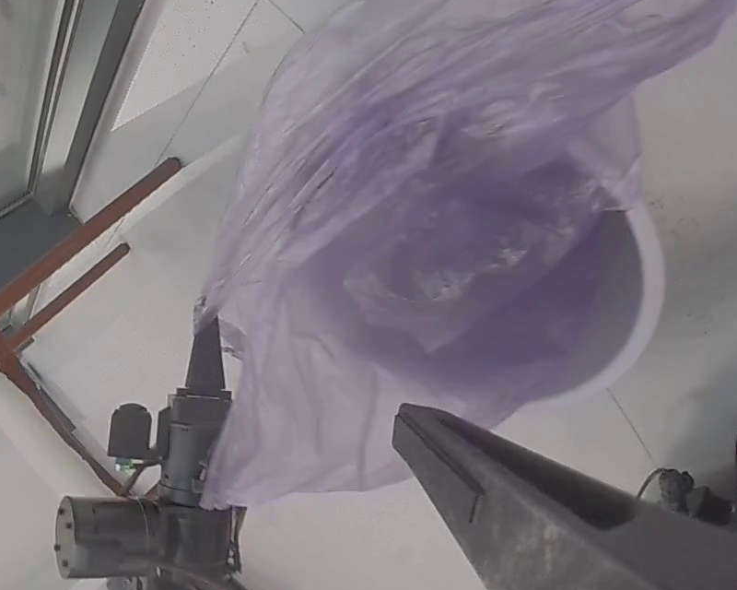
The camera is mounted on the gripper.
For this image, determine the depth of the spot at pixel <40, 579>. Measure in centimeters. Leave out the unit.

239.5

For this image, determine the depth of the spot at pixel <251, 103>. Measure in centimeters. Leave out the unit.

53.9

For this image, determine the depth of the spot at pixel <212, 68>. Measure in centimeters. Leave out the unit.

52.2

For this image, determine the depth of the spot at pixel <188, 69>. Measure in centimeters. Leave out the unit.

53.6

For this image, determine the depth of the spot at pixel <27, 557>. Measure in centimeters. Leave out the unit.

235.4

